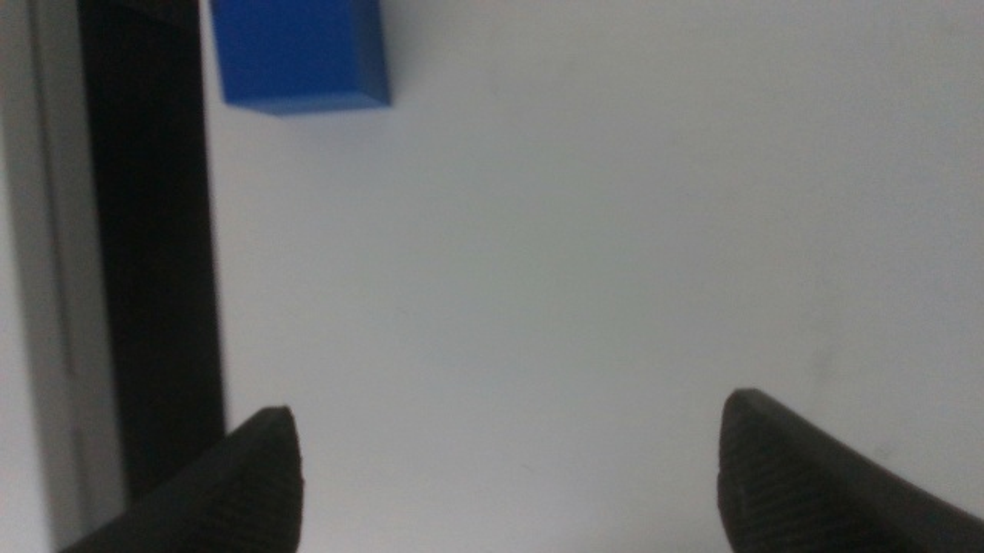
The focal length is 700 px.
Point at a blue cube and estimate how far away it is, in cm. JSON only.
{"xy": [297, 56], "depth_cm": 23.9}
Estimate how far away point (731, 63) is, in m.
0.277
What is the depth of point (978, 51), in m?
0.267
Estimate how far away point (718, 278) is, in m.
0.297
